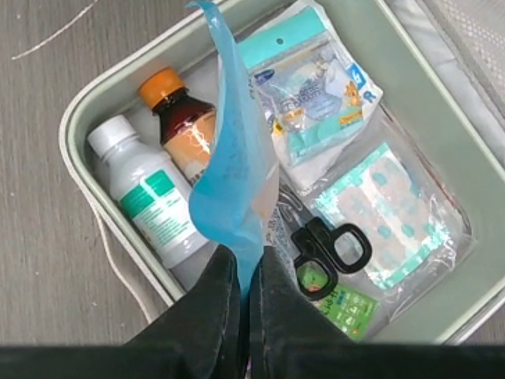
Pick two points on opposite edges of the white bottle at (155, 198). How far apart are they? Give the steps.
Real size: about 10.0 cm
Endpoints: (102, 123), (194, 252)
Size in pixels = sqrt((194 - 102)^2 + (252 - 123)^2) = 158 px
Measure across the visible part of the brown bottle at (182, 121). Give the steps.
Real size: about 3.8 cm
Endpoints: (161, 138), (208, 103)
Size in pixels = sqrt((208 - 161)^2 + (138 - 103)^2) = 59 px
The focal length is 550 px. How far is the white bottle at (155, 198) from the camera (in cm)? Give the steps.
Depth = focal length * real size / size in pixels = 550 * 10.0 / 158 = 34.8 cm
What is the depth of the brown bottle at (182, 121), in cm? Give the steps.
Depth = focal length * real size / size in pixels = 550 * 3.8 / 59 = 35.4 cm
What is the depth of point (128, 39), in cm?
39.4
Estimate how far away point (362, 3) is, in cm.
35.5
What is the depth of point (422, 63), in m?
0.349
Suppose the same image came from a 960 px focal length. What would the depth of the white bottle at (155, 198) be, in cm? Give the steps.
Depth = focal length * real size / size in pixels = 960 * 10.0 / 158 = 60.8 cm
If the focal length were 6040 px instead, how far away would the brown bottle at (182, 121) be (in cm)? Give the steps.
Depth = focal length * real size / size in pixels = 6040 * 3.8 / 59 = 389.0 cm
